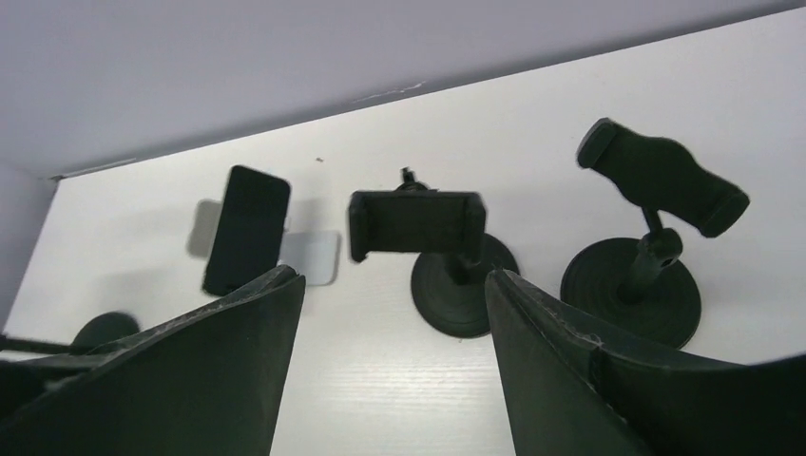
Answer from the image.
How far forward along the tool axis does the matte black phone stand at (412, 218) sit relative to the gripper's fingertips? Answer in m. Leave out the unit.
0.066
